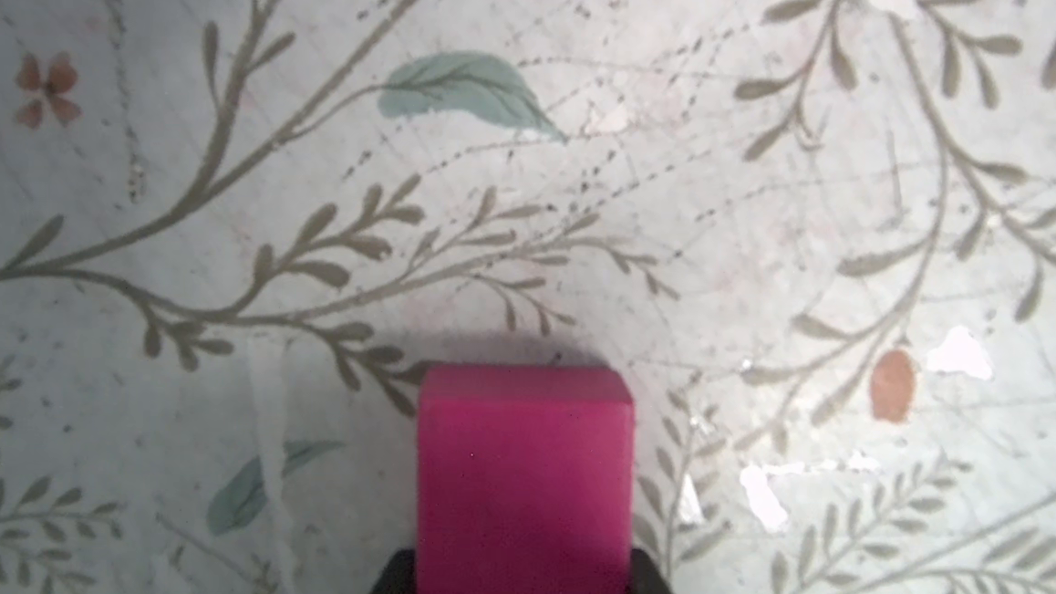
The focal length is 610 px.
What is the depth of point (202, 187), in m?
0.092
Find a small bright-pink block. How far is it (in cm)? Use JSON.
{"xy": [524, 432], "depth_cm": 7.9}
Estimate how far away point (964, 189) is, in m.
0.093
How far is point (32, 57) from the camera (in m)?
0.090
